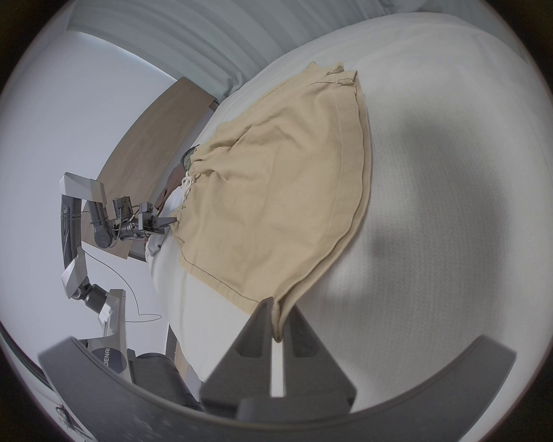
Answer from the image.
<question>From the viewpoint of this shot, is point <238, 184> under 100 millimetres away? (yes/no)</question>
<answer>no</answer>
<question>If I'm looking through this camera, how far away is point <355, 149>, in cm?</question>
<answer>10.3 centimetres</answer>
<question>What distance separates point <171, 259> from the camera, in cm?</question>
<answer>31.8 centimetres</answer>
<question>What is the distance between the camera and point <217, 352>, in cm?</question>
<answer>12.7 centimetres</answer>
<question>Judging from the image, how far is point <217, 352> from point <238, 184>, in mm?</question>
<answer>216 millimetres</answer>
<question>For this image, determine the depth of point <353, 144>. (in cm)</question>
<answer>10.5 centimetres</answer>
